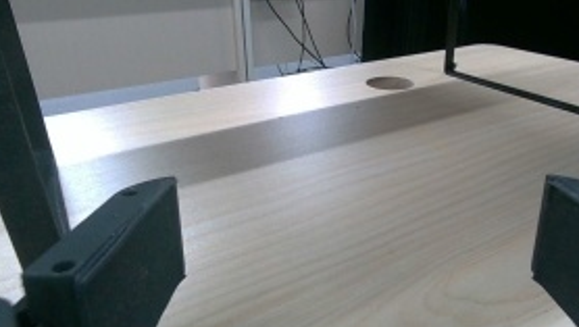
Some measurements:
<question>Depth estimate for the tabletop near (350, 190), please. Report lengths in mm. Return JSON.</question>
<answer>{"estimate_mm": 310}</answer>
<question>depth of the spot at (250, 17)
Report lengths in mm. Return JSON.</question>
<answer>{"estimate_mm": 1412}</answer>
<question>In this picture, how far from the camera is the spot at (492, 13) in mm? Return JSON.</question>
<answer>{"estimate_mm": 1162}</answer>
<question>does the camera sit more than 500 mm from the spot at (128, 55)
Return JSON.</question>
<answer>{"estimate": true}</answer>
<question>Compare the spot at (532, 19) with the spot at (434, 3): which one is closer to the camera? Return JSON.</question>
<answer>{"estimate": "spot at (532, 19)"}</answer>
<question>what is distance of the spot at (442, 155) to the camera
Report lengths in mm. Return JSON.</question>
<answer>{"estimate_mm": 357}</answer>
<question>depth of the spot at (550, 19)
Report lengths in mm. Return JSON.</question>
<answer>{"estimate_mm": 1040}</answer>
